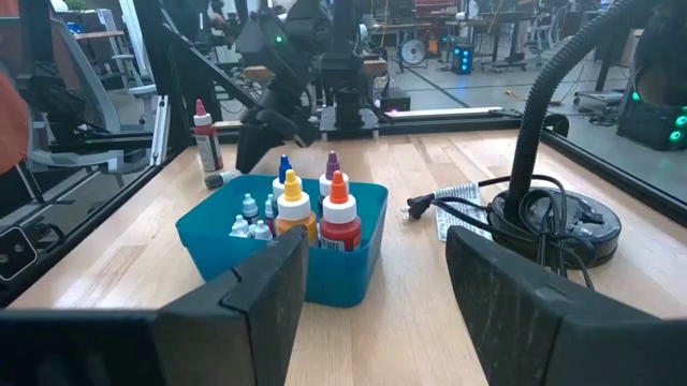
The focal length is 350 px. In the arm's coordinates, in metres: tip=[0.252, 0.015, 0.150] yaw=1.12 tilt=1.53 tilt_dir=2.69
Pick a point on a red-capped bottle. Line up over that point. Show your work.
Red-capped bottle: at (339, 223)
Where the gripper would land: below the image
Offset right in the image: about -0.019 m
Offset up in the image: about 0.146 m
Image right, in the arm's axes = (cos(yaw), sin(yaw)) = (cos(1.12), sin(1.12)) = (0.436, 0.900)
Image up, in the arm's axes = (-sin(yaw), cos(yaw)) = (-0.900, 0.436)
Move = offset right * image right + offset up * image up = -0.019 * (0.436, 0.900) + 0.146 * (-0.900, 0.436) = (-0.140, 0.047) m
Target = tip + move = (0.252, 0.015) + (-0.140, 0.047) = (0.112, 0.062) m
Length of the move = sqrt((-0.140)^2 + 0.047^2) = 0.148 m
Lined up to begin with (within 0.02 m)? 0.148 >= 0.02, so no
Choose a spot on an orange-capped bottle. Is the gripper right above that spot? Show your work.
Orange-capped bottle: at (296, 214)
Where the gripper would land: below the image
Offset right in the image: about -0.053 m
Offset up in the image: about 0.159 m
Image right, in the arm's axes = (cos(yaw), sin(yaw)) = (cos(1.12), sin(1.12)) = (0.436, 0.900)
Image up, in the arm's axes = (-sin(yaw), cos(yaw)) = (-0.900, 0.436)
Move = offset right * image right + offset up * image up = -0.053 * (0.436, 0.900) + 0.159 * (-0.900, 0.436) = (-0.166, 0.022) m
Target = tip + move = (0.252, 0.015) + (-0.166, 0.022) = (0.086, 0.037) m
Length of the move = sqrt((-0.166)^2 + 0.022^2) = 0.167 m
Lined up (within 0.02 m)? 0.167 >= 0.02, so no
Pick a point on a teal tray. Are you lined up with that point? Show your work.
Teal tray: at (339, 269)
Where the gripper would land: below the image
Offset right in the image: about -0.021 m
Offset up in the image: about 0.138 m
Image right, in the arm's axes = (cos(yaw), sin(yaw)) = (cos(1.12), sin(1.12)) = (0.436, 0.900)
Image up, in the arm's axes = (-sin(yaw), cos(yaw)) = (-0.900, 0.436)
Move = offset right * image right + offset up * image up = -0.021 * (0.436, 0.900) + 0.138 * (-0.900, 0.436) = (-0.133, 0.041) m
Target = tip + move = (0.252, 0.015) + (-0.133, 0.041) = (0.119, 0.056) m
Length of the move = sqrt((-0.133)^2 + 0.041^2) = 0.139 m
Lined up (within 0.02 m)? 0.139 >= 0.02, so no
